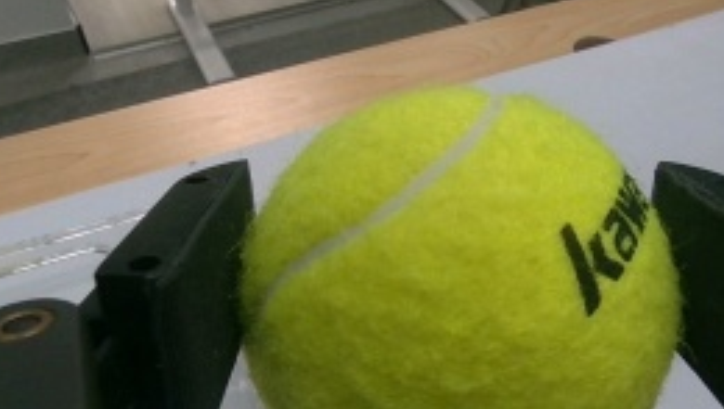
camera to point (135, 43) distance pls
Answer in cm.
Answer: 177.1 cm
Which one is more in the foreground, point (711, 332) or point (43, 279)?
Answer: point (711, 332)
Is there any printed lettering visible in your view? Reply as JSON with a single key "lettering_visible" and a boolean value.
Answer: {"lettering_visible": true}
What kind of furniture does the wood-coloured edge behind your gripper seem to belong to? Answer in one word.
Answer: Table
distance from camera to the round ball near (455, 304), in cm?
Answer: 7.6 cm
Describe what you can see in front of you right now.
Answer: A fuzzy yellow-green tennis ball with a pale curved seam and black lettering sits between my two black gripper jaws. Behind it is a pale surface with a light wood-coloured strip along its far side. Beyond that I can see a grey floor and some metal legs or supports.
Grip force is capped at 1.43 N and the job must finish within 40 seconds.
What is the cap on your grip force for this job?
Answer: My grip force is capped at 1.43 N.
